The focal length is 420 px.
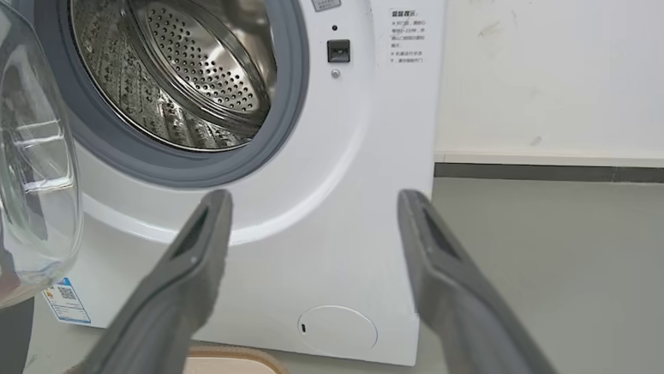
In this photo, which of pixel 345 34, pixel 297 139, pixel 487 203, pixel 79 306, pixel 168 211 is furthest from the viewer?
pixel 487 203

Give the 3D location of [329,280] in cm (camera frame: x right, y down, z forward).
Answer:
(-0.5, 12.2, 55.9)

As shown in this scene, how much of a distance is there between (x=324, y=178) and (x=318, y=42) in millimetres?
154

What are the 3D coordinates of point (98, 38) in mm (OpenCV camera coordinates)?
(-409, -260, 709)

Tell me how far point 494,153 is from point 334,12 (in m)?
0.775

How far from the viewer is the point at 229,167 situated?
1.667ft

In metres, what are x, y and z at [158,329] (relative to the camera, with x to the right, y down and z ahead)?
(-0.031, 0.025, 0.073)

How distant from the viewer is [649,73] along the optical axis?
92.1 cm

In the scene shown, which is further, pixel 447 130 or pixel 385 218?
pixel 447 130

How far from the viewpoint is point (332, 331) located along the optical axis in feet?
2.016

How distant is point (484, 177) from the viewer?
1.106m

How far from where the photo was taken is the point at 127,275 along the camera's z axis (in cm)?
61.4

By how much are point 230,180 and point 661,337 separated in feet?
2.327

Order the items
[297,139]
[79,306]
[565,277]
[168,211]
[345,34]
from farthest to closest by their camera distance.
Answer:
[565,277], [79,306], [168,211], [297,139], [345,34]

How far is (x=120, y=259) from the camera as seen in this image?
1.968 feet

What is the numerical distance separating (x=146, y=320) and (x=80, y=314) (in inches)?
29.80

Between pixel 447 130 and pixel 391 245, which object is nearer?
pixel 391 245

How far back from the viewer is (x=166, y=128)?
2.555 feet

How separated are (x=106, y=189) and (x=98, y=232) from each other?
6.8 cm

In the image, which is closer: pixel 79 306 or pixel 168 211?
pixel 168 211

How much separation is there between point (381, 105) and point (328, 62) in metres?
0.069

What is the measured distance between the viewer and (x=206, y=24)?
798mm

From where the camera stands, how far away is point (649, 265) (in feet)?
2.691
